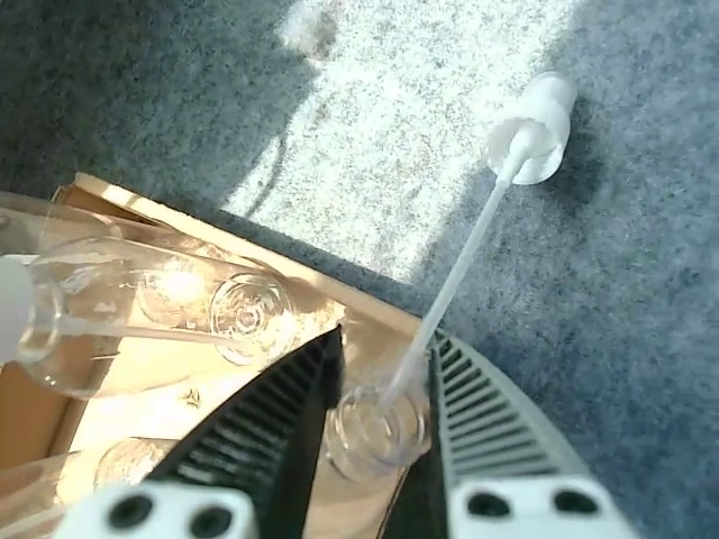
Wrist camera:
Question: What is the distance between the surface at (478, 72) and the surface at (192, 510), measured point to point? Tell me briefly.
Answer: It's about 17.3 centimeters.

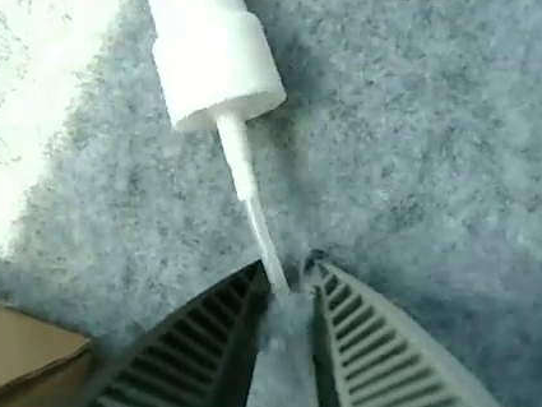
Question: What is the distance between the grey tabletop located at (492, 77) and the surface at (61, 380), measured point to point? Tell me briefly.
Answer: It's about 10.0 centimeters.

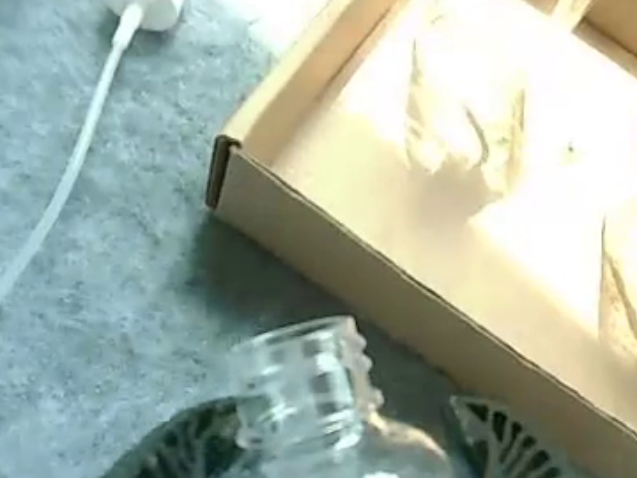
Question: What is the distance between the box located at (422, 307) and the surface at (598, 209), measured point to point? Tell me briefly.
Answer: It's about 9.0 centimeters.

